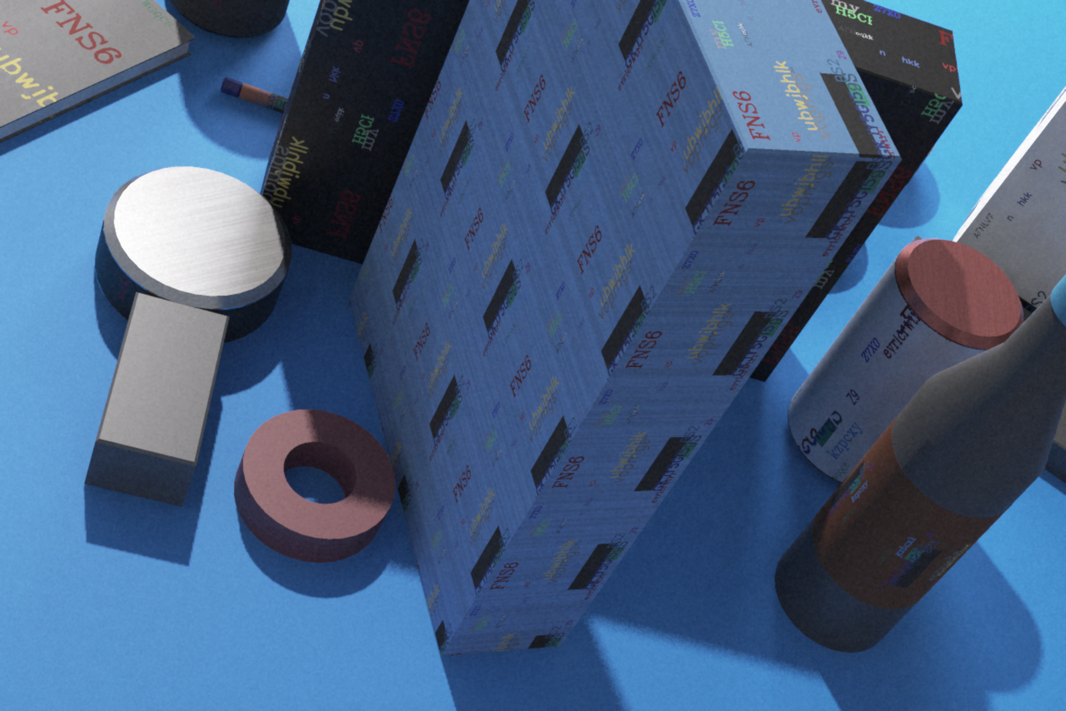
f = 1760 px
Which of these two is further from the camera: the spot at 800,271, the spot at 302,484? Answer: The spot at 302,484
distance from camera to the block at pixel 158,400? Answer: 73.0 cm
Which one's further back, the spot at 278,83 or the spot at 874,539? Answer: The spot at 278,83
the depth at the can at pixel 900,348? Answer: 80.8 cm
How do the spot at 343,258 and the spot at 490,451 compare, which is closer to the camera? Answer: The spot at 490,451
Estimate how far from the lens the spot at 787,394 is. Answer: 90.5 cm
Please compute the straight-line distance between the block at pixel 158,400 and the can at pixel 900,348. Answer: 33.3 cm
Not the pixel distance, the real one: how far is the spot at 787,394 from the spot at 302,484? Answer: 27.1 cm
